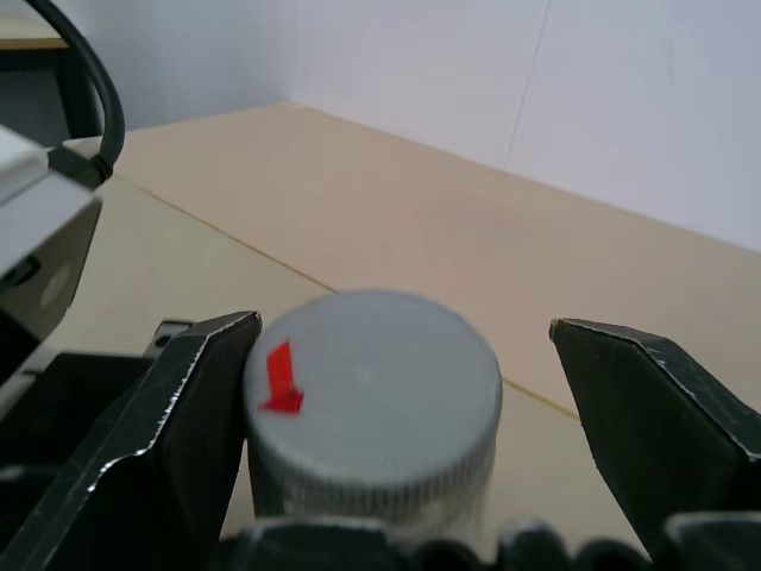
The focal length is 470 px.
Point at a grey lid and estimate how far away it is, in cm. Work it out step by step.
Pixel: (397, 380)
Opposite edges: (244, 391), (501, 391)
Apparent size = 501 - 244 = 257 px
Actual size ≈ 4.2 cm
Distance = focal length * actual size / apparent size = 470 * 4.2 / 257 = 7.7 cm
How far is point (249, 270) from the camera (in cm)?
34.2
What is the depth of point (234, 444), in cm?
7.9
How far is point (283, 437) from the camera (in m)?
0.067
